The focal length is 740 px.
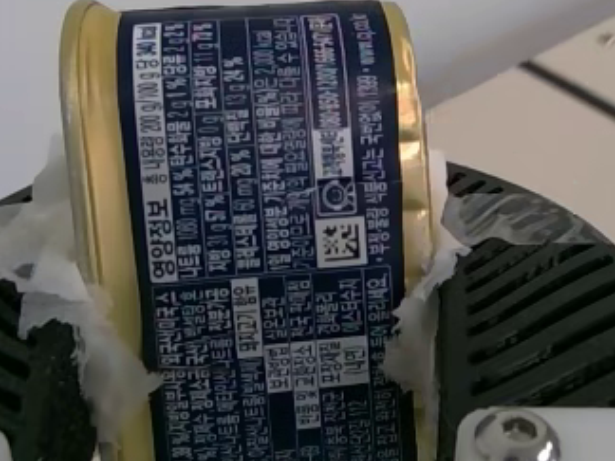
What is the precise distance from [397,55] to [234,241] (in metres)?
0.03

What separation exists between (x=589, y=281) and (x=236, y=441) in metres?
0.05

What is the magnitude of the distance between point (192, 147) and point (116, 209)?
0.01 meters

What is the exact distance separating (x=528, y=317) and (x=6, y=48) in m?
0.33

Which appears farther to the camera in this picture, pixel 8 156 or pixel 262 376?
pixel 8 156

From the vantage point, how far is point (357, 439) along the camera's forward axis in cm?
10.6

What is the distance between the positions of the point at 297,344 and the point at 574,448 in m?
0.04

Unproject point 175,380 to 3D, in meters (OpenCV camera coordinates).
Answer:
(-0.018, 0.020, 0.102)

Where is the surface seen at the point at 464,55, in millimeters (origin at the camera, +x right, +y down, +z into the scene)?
(126, -141, 583)

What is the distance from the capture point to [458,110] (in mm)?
508

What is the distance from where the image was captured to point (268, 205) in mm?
99

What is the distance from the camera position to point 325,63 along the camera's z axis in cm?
9.9

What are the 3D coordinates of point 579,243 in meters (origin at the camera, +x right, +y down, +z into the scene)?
(0.038, 0.002, 0.102)

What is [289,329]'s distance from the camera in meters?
0.10

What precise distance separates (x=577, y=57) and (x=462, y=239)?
514 mm

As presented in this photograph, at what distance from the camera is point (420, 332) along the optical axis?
0.339 ft

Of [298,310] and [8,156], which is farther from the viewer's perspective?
[8,156]

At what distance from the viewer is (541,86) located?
53.6 centimetres

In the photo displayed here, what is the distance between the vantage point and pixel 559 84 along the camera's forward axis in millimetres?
539

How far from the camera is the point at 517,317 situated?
92 mm
